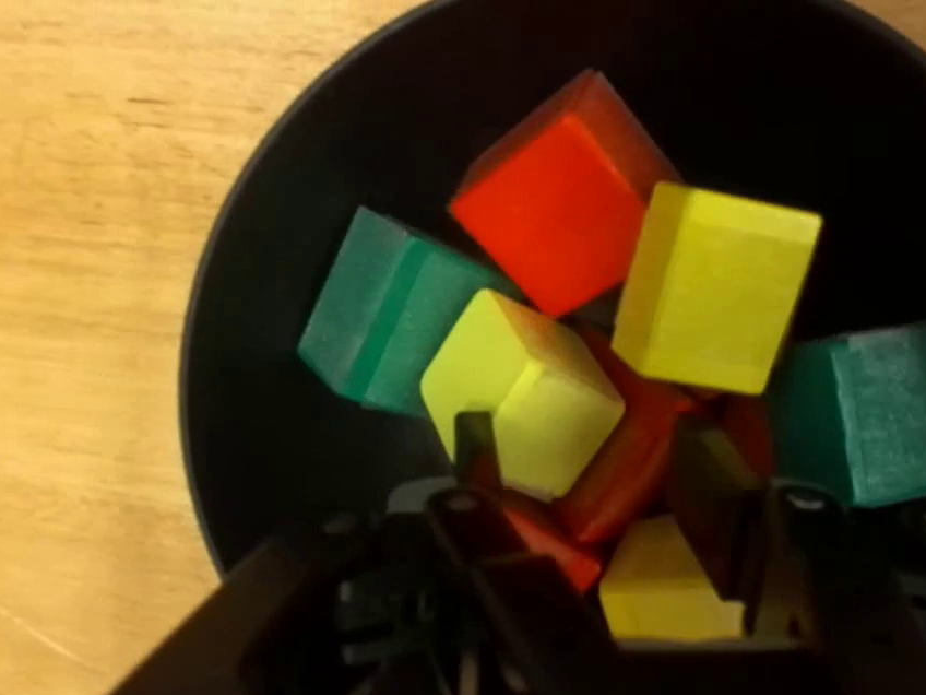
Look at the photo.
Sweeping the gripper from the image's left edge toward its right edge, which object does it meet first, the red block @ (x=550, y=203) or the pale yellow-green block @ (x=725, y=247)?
the red block

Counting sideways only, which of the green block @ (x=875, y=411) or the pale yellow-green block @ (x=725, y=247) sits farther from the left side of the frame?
the green block

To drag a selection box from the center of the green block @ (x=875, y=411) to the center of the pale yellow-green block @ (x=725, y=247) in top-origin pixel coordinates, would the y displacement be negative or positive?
negative

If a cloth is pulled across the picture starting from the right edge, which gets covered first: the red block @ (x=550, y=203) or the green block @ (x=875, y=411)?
the green block

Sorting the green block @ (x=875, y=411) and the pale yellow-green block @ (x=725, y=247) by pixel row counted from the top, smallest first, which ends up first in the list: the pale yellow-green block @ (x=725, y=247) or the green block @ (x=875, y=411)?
the pale yellow-green block

